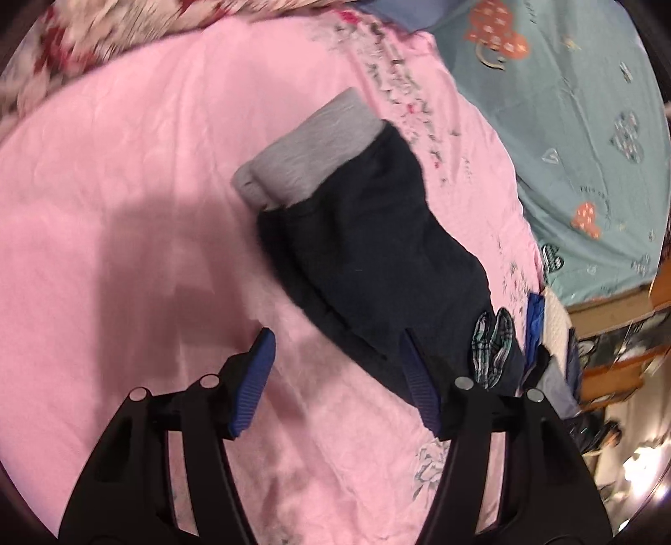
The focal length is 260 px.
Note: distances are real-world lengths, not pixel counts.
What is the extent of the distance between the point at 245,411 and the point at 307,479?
8.3cm

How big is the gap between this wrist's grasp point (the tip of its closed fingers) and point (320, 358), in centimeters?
2.5

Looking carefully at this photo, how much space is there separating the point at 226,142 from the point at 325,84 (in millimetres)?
138

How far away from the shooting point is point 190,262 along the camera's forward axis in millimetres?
108

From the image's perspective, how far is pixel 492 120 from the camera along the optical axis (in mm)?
461

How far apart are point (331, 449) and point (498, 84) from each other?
0.684m

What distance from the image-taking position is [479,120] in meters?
0.445

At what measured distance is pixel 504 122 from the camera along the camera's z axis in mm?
445

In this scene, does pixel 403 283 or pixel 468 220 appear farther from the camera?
pixel 468 220

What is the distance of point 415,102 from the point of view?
309 millimetres

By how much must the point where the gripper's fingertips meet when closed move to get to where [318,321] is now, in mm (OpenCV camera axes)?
(-9, -4, 12)

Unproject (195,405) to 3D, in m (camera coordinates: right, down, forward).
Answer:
(-0.044, 0.043, 0.063)

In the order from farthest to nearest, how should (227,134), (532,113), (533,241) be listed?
(533,241), (532,113), (227,134)

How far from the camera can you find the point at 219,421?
0.062m

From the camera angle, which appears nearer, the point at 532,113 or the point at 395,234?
the point at 395,234

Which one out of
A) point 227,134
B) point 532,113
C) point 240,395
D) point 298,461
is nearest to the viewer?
point 240,395

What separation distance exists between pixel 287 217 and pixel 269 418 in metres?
0.101

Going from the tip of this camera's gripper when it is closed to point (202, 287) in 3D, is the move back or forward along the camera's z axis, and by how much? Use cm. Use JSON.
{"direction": "back", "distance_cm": 2.1}

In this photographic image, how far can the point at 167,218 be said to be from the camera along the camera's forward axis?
0.104 m

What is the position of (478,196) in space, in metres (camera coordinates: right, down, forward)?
(0.251, -0.123, 0.392)

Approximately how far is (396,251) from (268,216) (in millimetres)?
79

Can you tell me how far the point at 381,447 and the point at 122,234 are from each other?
0.206 m

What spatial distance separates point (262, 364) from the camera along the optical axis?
0.095 metres

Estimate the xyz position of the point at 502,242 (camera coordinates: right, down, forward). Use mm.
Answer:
(347, -50, 454)

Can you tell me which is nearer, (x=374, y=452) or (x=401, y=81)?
(x=374, y=452)

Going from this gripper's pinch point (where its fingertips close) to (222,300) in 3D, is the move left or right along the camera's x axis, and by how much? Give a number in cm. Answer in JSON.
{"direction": "left", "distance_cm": 5.4}

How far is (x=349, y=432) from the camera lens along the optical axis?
0.140 m
